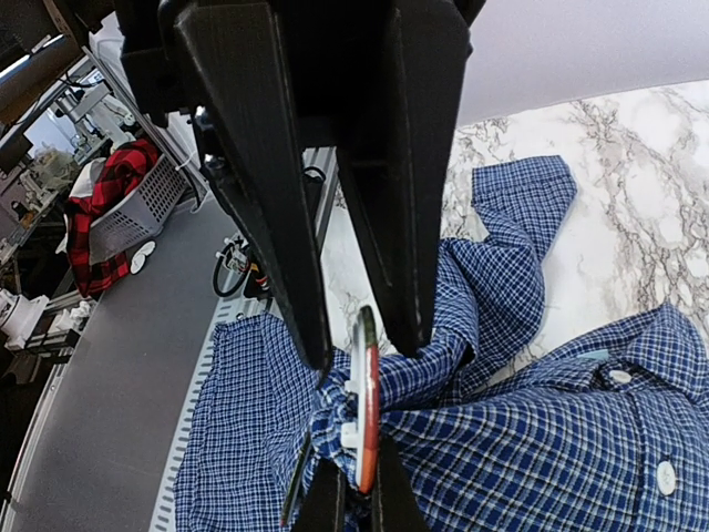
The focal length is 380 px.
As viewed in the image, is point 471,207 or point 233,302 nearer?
point 471,207

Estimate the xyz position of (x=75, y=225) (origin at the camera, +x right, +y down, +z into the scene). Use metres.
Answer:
(-0.515, -0.073, 0.604)

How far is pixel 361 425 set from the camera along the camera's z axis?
0.07m

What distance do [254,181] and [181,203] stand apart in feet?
2.45

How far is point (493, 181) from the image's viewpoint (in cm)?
36.6

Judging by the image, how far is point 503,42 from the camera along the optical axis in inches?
17.12

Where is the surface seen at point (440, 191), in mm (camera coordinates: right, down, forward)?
(20, -15, 77)

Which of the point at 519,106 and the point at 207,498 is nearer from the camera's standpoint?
the point at 207,498

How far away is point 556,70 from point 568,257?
13.31 inches

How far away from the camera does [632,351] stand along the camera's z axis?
159 millimetres

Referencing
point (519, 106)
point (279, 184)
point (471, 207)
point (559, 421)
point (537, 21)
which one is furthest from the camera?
point (519, 106)

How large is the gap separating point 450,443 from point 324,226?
38.0 centimetres

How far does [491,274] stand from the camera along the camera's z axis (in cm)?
27.4

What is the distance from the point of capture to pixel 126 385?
1.417ft

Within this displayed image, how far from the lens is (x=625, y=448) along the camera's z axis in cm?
9.5

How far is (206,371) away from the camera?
1.246 feet

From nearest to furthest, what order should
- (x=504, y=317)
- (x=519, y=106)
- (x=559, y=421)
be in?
(x=559, y=421), (x=504, y=317), (x=519, y=106)

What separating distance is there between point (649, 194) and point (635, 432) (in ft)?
0.93

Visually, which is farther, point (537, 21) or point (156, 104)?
point (537, 21)

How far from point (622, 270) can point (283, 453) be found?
0.30 metres

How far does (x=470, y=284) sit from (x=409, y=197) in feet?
0.74

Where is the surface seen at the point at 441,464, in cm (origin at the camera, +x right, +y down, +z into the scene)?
(2.5, 5.3, 9.0)

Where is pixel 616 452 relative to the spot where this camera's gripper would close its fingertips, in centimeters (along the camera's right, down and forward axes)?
(8.9, 1.1, 0.0)

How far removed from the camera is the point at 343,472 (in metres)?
0.07

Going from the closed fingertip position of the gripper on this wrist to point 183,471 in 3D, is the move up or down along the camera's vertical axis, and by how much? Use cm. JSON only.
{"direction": "down", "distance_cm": 14.1}

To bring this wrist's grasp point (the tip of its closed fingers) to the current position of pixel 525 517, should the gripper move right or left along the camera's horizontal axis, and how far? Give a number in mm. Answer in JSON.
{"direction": "right", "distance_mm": 49}

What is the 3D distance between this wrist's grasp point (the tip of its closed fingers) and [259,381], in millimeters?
268
